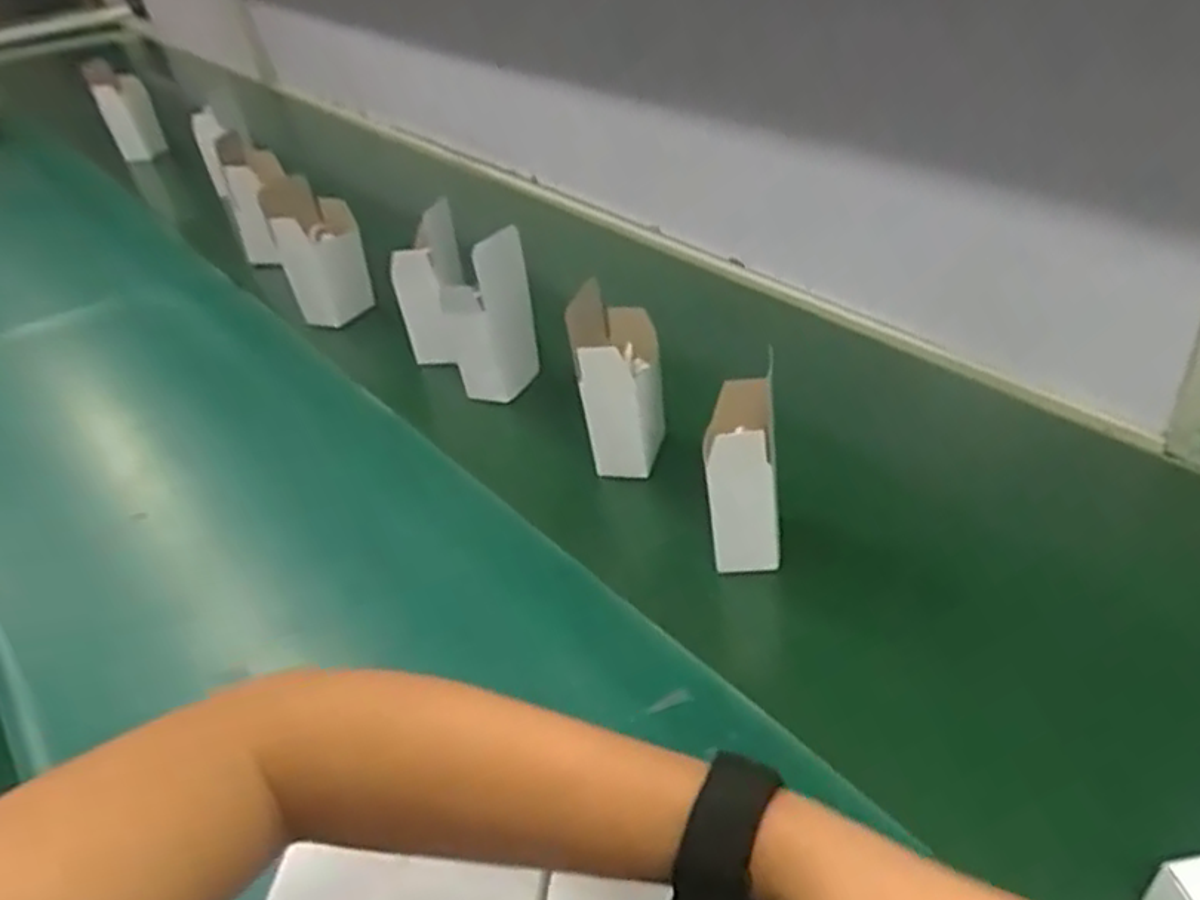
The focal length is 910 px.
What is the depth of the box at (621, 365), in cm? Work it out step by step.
Endpoints: (595, 278), (636, 479)
Actual span ≈ 15.9 cm
Apparent span = √((636 - 595)² + (479 - 278)²) = 205 px
Depth = focal length · actual span / apparent span = 910 · 15.9 / 205 = 70.6 cm
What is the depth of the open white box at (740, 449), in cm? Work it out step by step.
Endpoints: (736, 378), (744, 573)
Actual span ≈ 13.1 cm
Apparent span = √((744 - 736)² + (573 - 378)²) = 195 px
Depth = focal length · actual span / apparent span = 910 · 13.1 / 195 = 61.1 cm
